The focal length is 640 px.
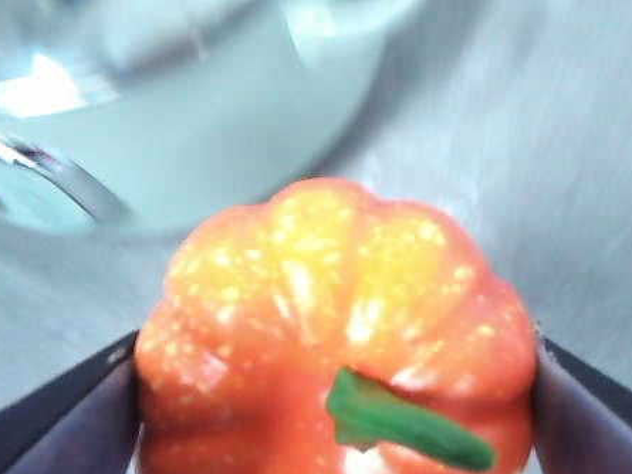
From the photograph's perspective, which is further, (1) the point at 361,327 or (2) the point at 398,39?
(2) the point at 398,39

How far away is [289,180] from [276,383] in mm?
203

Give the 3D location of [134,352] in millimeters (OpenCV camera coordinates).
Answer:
(-35, 23, 127)

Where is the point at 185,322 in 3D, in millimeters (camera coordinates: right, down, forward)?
(-24, 16, 118)

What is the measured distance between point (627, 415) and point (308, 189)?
69 mm

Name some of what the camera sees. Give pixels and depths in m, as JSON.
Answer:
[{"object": "pot", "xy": [155, 115], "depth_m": 0.224}, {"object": "pumpkin", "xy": [337, 371], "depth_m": 0.112}]

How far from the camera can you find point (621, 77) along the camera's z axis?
335 millimetres

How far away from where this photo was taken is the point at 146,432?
0.123 metres

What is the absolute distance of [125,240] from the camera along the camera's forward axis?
0.344 meters

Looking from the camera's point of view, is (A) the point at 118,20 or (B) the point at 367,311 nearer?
(B) the point at 367,311

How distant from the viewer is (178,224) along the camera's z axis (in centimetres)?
29.9

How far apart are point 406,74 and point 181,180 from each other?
15.4 centimetres

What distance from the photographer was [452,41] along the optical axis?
35.6 cm

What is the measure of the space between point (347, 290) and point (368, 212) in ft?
0.060

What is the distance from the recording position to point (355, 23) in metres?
0.224

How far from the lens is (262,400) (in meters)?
0.114

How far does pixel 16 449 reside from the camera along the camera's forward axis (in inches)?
3.57

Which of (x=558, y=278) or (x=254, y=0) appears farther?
(x=558, y=278)
